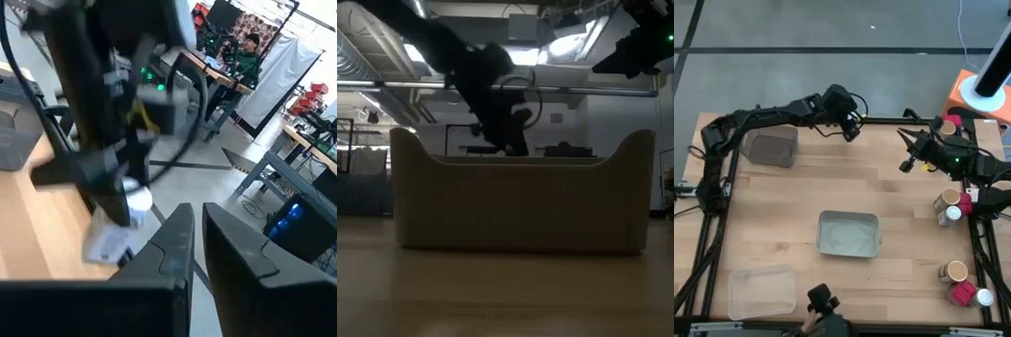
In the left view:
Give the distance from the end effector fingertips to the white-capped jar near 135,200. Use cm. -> about 22.2 cm
